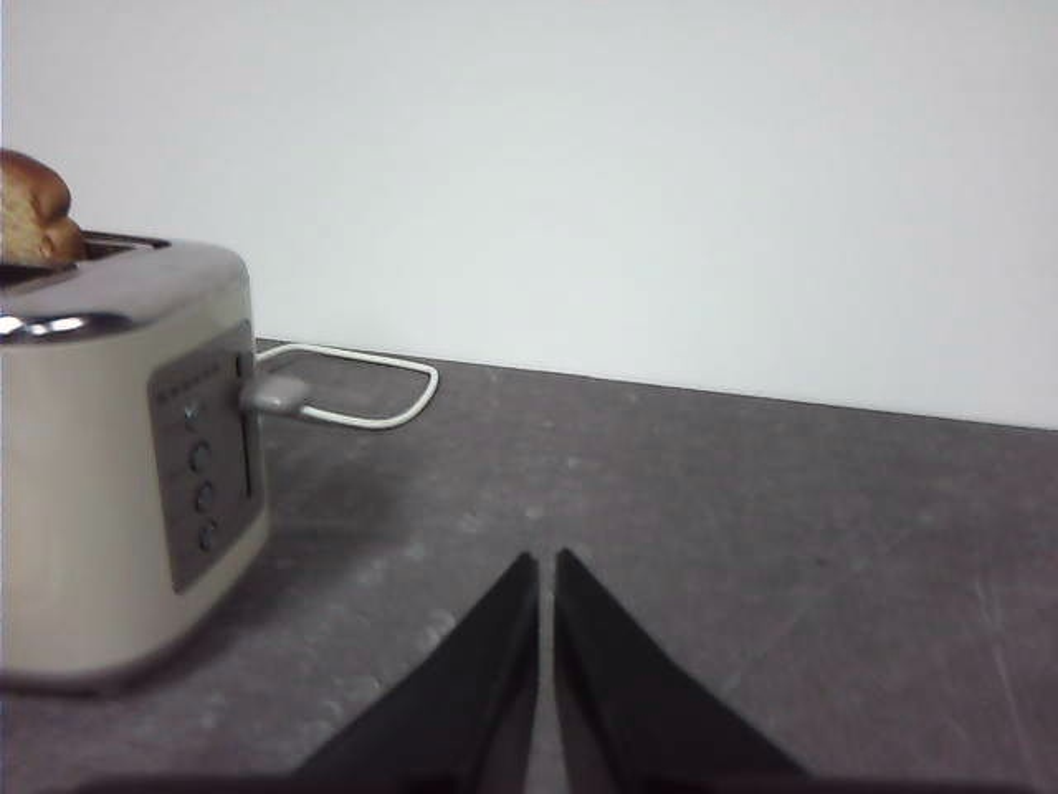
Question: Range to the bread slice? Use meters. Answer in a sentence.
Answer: The camera's distance to the bread slice comes out to 0.349 m.

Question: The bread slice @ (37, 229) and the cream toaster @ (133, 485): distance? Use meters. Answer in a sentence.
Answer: The straight-line distance between the bread slice @ (37, 229) and the cream toaster @ (133, 485) is 0.142 m.

